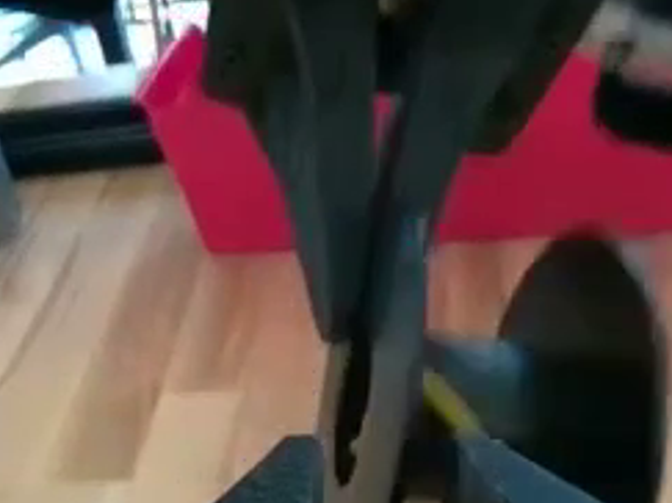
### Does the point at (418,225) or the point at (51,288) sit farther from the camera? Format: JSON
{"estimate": "point at (51,288)"}

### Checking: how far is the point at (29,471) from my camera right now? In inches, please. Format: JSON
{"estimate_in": 14.8}

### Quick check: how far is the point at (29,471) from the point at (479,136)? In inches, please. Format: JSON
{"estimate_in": 10.6}

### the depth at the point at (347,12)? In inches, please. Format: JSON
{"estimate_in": 6.4}

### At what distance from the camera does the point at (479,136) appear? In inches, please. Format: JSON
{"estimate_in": 7.9}

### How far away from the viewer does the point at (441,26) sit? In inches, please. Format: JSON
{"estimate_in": 6.5}

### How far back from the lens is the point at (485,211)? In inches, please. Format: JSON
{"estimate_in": 18.3}

